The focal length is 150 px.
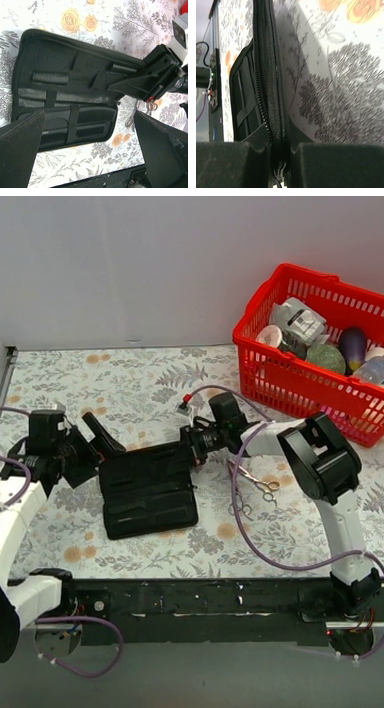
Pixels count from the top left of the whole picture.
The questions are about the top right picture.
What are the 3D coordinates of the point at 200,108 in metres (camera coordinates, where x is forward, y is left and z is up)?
(0.585, 0.352, -0.057)

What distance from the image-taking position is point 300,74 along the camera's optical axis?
0.572 ft

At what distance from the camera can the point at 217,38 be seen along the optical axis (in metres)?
0.478

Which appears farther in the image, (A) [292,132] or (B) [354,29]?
(B) [354,29]

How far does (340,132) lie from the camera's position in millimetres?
132

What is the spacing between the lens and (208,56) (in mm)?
565

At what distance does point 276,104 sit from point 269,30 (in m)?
0.057

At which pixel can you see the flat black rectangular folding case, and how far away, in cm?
(267, 78), 10.2 cm

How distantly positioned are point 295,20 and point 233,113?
19.8 centimetres

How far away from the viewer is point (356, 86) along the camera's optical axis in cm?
12.5

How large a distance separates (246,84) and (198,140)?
0.450 meters

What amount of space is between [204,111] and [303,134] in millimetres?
546

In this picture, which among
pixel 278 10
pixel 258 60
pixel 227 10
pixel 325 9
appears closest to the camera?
pixel 258 60

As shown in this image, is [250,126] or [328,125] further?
[250,126]

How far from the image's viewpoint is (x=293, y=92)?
0.181 meters

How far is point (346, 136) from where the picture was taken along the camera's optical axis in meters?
0.127

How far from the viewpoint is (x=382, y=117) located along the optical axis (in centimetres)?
10.9

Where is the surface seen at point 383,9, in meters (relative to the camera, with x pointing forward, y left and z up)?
(0.116, -0.068, 0.061)
